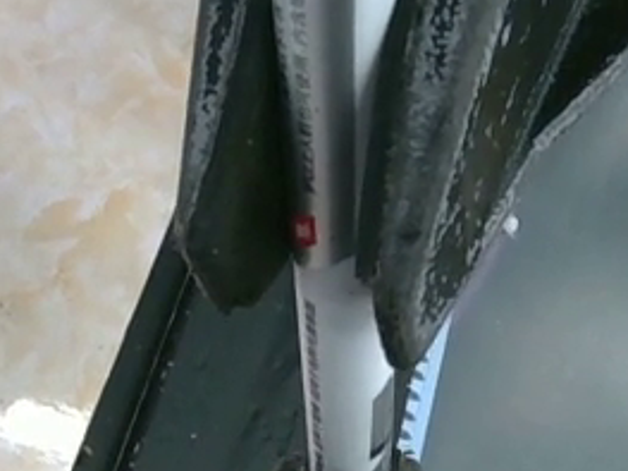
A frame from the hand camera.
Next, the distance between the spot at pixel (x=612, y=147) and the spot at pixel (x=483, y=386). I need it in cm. 21.5 cm
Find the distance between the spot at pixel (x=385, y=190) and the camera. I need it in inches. 2.9 in
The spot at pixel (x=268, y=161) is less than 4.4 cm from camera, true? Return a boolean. false
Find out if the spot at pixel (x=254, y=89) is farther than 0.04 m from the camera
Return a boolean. true
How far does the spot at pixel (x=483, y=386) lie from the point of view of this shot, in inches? 18.3 in
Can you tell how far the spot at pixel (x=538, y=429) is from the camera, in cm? 47.2 cm
